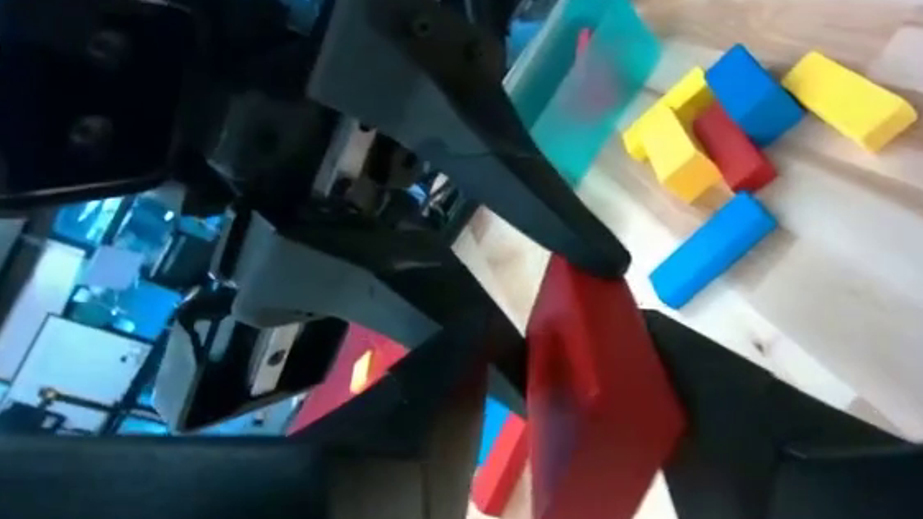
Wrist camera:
Seen from the gripper's frame, the fingertips reach the yellow block at (858, 107) by moving 16 cm to the right, 3 cm up and 17 cm forward.
The lateral correction needed for the blue block at (741, 224) is to the right.
The fingertips would come level with the red block at (748, 169) after a forward move of 20 cm.
The TCP must translate sideways to align with the red block at (748, 169), by 12 cm to the right.
